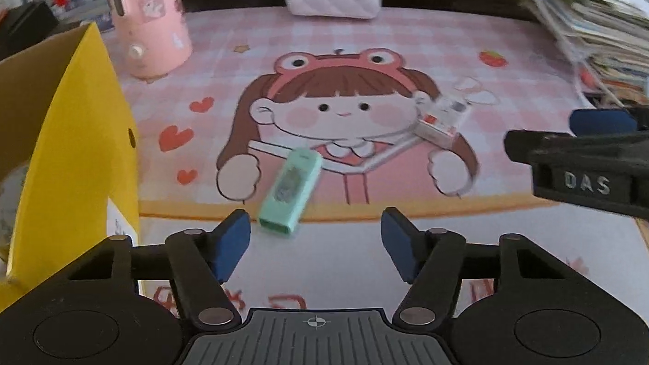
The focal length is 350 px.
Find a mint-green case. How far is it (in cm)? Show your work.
Pixel: (290, 191)
Edges: (274, 182), (309, 198)
Apparent size = √((309 − 274)² + (198 − 182)²) = 38 px
True size ≈ 2.5 cm
Depth = focal length × true size / apparent size = 350 × 2.5 / 38 = 23.0 cm
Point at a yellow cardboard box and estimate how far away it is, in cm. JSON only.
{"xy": [82, 165], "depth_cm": 15.2}
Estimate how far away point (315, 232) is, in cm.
21.6
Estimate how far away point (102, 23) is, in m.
0.462
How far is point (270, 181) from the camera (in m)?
0.248
